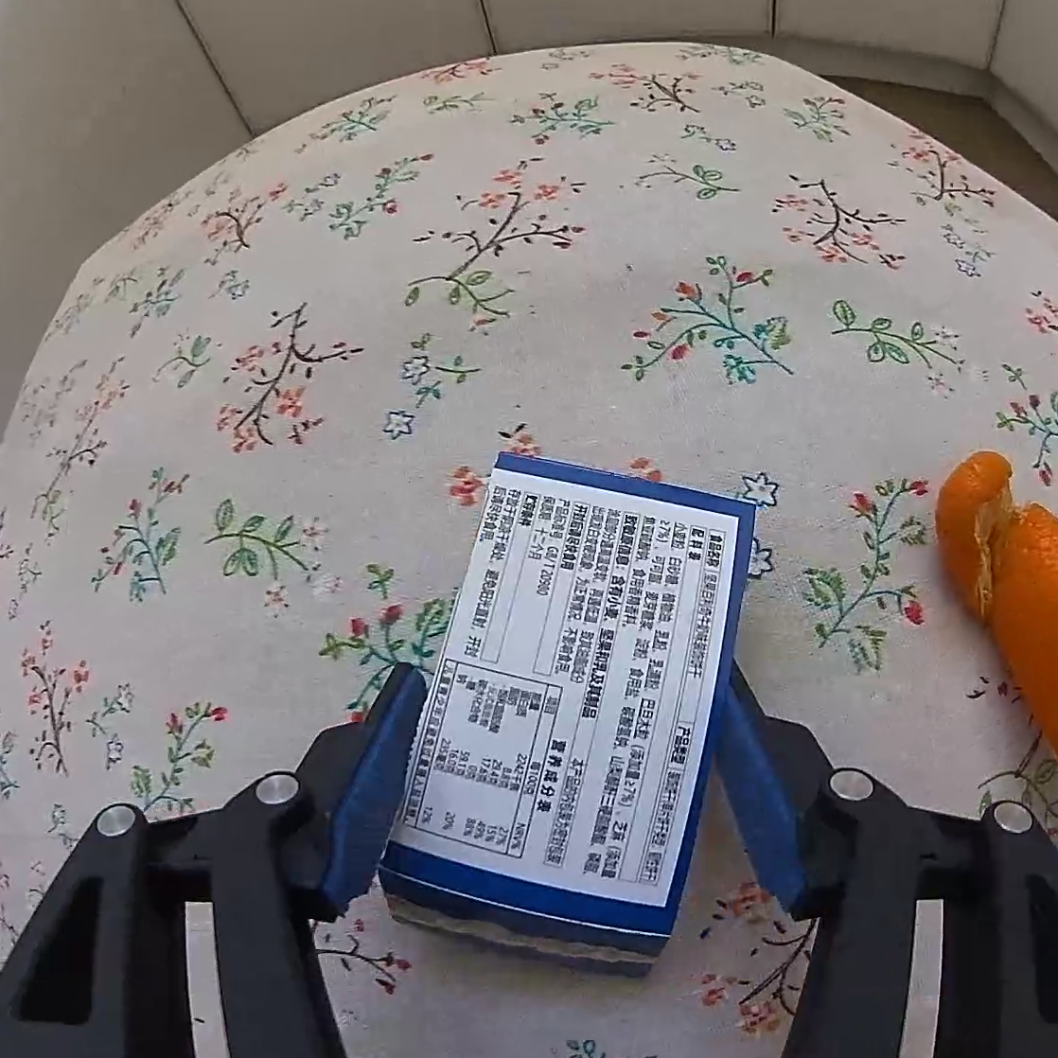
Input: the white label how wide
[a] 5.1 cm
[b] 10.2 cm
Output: [a]
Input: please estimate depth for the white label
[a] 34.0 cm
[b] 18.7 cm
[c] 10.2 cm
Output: [c]
